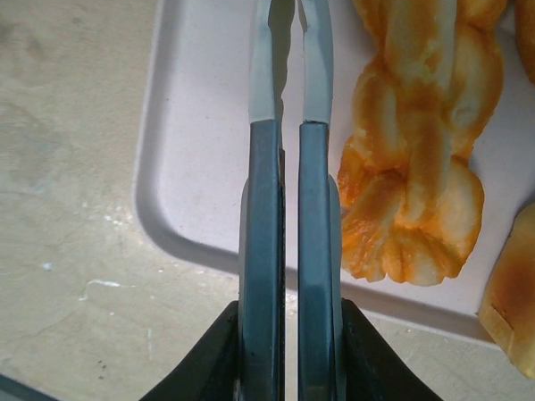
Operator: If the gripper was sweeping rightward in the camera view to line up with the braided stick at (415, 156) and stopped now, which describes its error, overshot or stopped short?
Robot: Stopped short
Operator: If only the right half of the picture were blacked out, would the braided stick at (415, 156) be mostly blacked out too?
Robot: Yes
